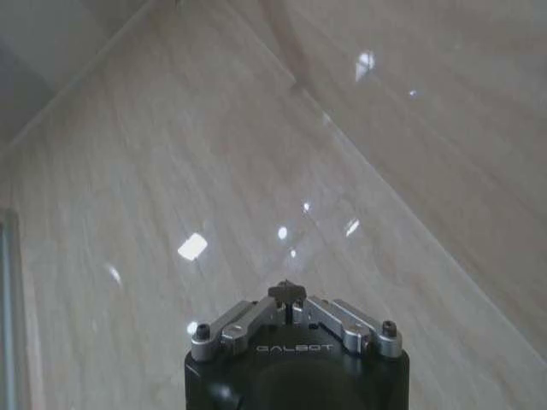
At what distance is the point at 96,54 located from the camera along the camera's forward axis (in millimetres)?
908

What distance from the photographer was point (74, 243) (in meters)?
0.687

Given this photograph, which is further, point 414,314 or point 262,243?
point 262,243

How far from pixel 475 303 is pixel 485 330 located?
1.03 inches

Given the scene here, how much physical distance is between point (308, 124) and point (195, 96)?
32.4 centimetres

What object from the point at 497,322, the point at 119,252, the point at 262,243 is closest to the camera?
the point at 497,322

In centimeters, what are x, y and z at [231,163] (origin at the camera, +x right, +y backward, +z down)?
(-9.8, -61.3, -7.7)

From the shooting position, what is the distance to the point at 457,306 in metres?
0.369

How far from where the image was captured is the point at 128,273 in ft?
2.043

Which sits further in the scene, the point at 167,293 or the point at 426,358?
the point at 167,293

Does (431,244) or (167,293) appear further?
(167,293)

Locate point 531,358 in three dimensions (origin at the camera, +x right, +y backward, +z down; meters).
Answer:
(0.315, -0.335, 0.137)

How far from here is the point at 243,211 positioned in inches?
22.95

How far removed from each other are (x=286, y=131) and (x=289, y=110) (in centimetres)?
3.3

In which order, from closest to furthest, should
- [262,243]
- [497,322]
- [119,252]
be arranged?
1. [497,322]
2. [262,243]
3. [119,252]

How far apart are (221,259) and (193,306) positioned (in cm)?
9.1

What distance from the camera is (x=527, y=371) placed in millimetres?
333

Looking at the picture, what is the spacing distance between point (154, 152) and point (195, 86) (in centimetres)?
16.5

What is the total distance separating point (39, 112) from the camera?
907mm

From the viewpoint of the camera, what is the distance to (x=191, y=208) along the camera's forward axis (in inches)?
24.00

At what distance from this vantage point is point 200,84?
70.9cm

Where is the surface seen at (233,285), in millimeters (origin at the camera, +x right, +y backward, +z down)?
(-82, -544, 112)

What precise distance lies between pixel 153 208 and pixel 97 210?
0.569 feet
